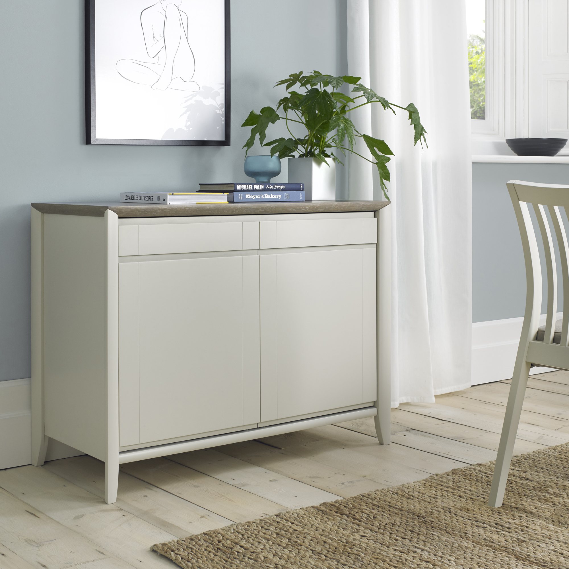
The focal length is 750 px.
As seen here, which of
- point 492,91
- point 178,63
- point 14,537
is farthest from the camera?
point 492,91

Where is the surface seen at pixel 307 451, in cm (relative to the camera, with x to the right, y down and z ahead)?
(7, 52, 234)

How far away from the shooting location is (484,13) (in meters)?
3.43

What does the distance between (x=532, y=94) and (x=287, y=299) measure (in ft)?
6.48

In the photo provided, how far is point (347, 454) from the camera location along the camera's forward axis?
2311mm

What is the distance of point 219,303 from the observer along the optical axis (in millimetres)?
2035

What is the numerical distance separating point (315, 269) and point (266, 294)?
190mm

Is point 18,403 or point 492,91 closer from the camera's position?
point 18,403

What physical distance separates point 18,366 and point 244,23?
4.40 feet

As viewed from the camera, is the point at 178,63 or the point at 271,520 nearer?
the point at 271,520

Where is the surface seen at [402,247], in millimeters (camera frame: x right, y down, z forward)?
(445, -140, 2838)

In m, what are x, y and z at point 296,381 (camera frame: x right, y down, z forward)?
(0.03, 0.28, 2.21)

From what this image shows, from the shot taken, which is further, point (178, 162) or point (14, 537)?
point (178, 162)

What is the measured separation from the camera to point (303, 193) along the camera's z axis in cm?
235

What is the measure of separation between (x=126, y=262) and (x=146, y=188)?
58cm

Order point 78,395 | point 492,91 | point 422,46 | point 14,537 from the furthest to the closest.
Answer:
point 492,91
point 422,46
point 78,395
point 14,537

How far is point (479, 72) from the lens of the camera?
3.46 m

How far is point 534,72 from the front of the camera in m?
3.48

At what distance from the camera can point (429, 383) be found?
2830 millimetres

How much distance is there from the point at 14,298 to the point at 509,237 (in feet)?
7.09

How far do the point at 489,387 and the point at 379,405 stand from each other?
976 millimetres

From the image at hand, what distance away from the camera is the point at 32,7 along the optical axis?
2133 mm

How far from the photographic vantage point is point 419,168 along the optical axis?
279 cm
